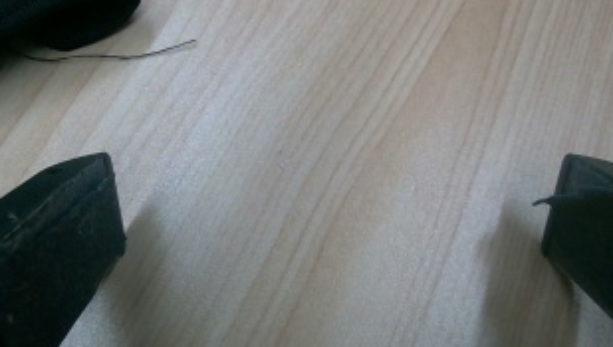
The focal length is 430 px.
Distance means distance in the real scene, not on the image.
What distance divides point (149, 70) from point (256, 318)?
0.07 m

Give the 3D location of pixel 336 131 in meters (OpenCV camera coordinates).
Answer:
(0.007, -0.010, 0.106)

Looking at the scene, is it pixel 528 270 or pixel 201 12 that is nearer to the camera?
pixel 528 270

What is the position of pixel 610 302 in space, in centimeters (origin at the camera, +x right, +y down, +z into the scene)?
(5.0, 2.1, 7.1)

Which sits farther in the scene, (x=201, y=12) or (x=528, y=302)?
(x=201, y=12)

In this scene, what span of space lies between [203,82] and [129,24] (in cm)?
2.9

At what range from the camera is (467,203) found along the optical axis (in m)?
0.10

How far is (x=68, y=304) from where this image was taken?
0.07m

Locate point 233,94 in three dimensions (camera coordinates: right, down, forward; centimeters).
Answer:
(-1.9, -2.0, 11.0)

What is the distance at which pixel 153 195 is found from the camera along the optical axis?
0.325 feet

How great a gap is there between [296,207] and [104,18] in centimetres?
7.1

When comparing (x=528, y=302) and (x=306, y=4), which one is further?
(x=306, y=4)

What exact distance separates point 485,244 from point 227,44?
82 millimetres

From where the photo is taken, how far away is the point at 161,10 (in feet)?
0.39

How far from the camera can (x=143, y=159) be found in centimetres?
10.2

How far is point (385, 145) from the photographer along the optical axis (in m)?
0.10

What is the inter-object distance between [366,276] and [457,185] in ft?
0.10

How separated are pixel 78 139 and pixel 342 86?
2.62 inches

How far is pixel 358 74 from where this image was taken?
0.370 ft

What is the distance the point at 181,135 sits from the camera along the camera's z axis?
0.10 m

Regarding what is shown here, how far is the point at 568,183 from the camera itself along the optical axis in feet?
0.25
